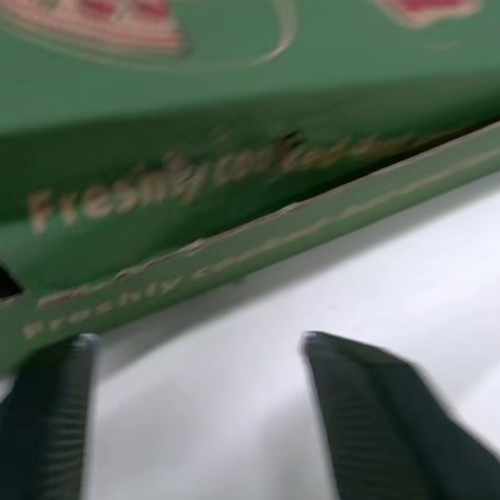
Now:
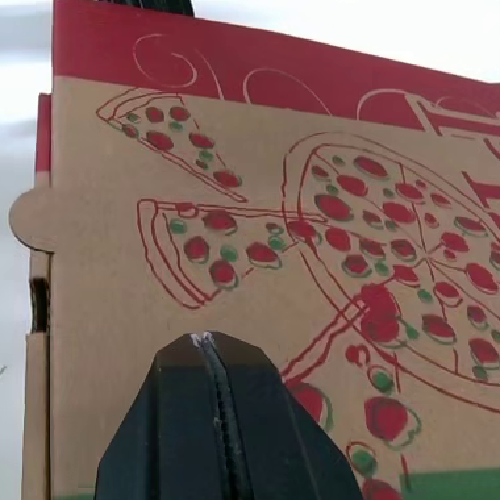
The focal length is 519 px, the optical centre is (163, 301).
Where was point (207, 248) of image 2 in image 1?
out of view
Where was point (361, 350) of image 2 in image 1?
out of view
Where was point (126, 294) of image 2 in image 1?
out of view
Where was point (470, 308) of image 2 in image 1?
out of view
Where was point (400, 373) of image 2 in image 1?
out of view
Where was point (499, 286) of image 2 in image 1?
out of view
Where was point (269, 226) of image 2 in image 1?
out of view
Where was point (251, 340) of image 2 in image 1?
out of view
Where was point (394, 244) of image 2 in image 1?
out of view
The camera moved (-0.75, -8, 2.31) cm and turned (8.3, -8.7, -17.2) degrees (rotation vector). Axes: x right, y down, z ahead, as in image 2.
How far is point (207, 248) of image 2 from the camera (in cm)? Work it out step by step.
Match in image 1: out of view, so can't triangulate
Depth ≈ 12.8 cm
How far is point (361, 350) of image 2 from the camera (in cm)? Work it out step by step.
Match in image 1: out of view, so can't triangulate
Depth ≈ 11.9 cm
